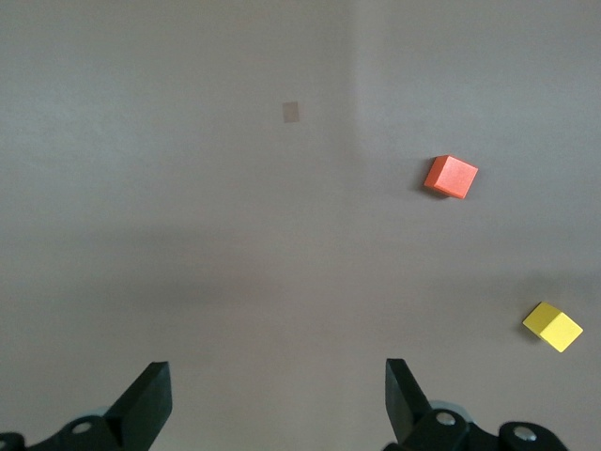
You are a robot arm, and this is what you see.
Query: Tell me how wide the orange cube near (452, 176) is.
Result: approx. 5.8cm
